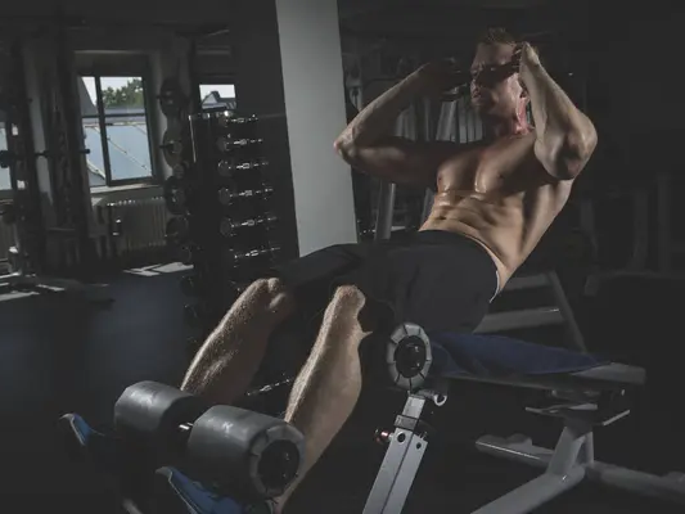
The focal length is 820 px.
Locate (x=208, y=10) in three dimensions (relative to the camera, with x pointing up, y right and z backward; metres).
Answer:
(1.83, -1.00, -6.13)

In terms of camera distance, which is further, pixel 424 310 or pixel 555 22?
pixel 555 22

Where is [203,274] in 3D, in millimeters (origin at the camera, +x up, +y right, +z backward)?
(-60, -477, -2827)

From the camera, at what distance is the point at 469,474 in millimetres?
2045

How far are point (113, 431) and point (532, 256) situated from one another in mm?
1935

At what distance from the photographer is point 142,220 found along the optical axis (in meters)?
6.86

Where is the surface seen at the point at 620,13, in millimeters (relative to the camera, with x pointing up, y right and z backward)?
(1812, 2065, -6136)

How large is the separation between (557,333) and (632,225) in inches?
63.5

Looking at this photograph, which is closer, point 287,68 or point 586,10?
point 287,68

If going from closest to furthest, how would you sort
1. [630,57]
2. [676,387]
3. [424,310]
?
1. [424,310]
2. [676,387]
3. [630,57]

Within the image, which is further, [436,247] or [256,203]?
[256,203]

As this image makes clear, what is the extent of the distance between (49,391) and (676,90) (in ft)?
15.8

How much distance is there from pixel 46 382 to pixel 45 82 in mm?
3424

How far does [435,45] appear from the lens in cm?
688

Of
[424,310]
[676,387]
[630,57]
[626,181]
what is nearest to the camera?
[424,310]

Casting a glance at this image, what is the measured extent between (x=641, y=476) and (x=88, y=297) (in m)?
3.89

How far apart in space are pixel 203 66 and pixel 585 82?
394 cm

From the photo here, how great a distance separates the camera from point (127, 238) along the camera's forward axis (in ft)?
22.4

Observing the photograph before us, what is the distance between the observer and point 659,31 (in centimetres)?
596

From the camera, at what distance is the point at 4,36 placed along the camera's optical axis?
5.96 meters

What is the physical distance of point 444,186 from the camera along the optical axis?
195 centimetres

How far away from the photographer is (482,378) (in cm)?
158

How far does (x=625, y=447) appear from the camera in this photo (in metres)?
2.16
